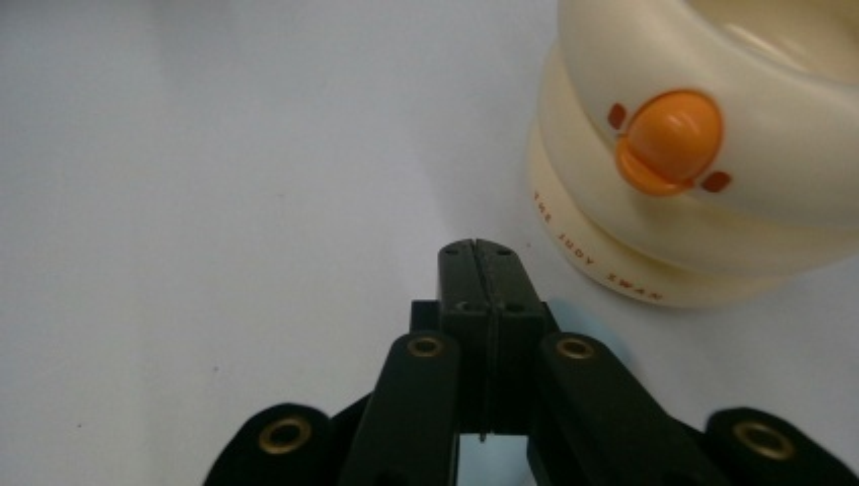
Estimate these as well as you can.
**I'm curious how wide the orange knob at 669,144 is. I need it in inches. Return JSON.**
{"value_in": 0.8}

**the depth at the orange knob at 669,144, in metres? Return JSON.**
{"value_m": 0.081}

